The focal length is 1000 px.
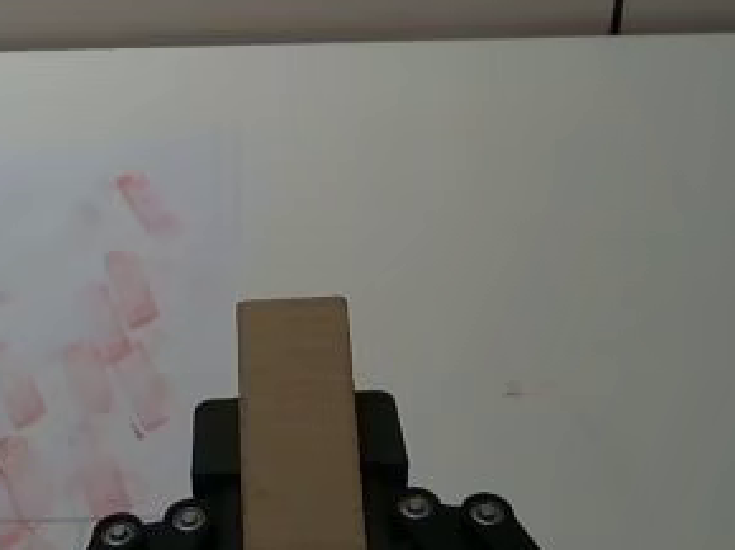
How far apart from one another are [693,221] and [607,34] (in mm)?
131

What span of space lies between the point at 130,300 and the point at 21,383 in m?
0.052

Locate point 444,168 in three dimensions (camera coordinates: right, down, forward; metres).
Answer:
(0.032, -0.046, 0.426)

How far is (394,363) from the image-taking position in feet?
1.190

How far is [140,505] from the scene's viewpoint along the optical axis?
0.326 metres

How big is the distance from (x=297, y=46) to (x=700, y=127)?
19.0 centimetres

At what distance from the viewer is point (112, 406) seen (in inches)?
13.84

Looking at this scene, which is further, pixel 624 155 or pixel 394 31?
pixel 394 31

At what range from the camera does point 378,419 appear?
0.165m

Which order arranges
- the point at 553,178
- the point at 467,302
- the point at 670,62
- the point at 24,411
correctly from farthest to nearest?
the point at 670,62 > the point at 553,178 > the point at 467,302 > the point at 24,411

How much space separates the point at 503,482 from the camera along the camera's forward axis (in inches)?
13.06

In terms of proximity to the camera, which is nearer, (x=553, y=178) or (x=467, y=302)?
(x=467, y=302)

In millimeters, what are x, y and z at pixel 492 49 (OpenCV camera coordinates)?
(60, -109, 481)

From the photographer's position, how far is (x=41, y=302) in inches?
15.11

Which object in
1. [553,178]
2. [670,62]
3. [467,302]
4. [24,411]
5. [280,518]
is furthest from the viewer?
[670,62]

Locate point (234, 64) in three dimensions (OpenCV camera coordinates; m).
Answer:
(-0.065, -0.103, 0.480)

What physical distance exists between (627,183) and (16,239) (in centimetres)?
25.3

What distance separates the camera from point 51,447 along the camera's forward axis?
0.341m

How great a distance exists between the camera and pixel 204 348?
0.368m

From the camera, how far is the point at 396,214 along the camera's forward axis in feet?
1.347

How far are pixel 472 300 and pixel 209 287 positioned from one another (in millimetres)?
101

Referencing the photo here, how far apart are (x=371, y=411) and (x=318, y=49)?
347 millimetres

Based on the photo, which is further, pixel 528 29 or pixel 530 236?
pixel 528 29
